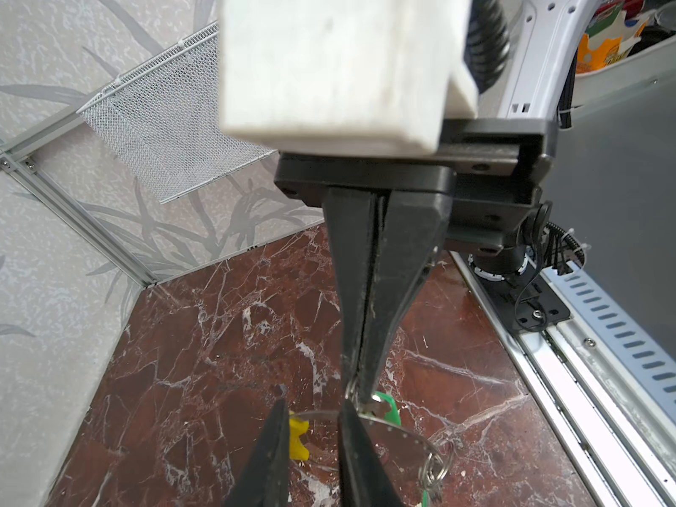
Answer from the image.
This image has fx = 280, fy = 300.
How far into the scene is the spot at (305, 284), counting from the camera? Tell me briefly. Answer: Approximately 539 mm.
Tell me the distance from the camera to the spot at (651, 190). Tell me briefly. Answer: Maybe 447 mm.
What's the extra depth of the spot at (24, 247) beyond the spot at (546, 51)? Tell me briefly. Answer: 199 mm.
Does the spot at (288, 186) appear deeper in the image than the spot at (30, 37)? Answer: No
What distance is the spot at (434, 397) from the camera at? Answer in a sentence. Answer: I'd estimate 355 mm.
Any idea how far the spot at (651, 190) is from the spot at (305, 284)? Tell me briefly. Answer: roughly 536 mm
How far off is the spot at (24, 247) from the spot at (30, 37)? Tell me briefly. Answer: Roughly 350 mm in a straight line.
